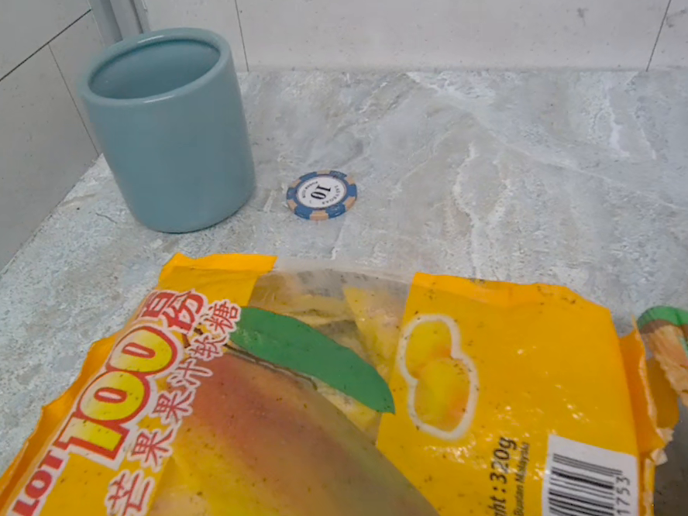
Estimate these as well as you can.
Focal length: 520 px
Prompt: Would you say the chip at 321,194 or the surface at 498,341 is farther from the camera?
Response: The chip at 321,194.

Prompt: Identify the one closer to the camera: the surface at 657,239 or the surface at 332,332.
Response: The surface at 332,332.

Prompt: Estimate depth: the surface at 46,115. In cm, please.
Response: About 35.1 cm.

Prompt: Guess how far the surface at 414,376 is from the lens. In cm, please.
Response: About 15.0 cm.

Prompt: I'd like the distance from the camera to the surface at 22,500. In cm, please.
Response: About 12.1 cm.

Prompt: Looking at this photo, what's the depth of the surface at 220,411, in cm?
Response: About 13.6 cm.

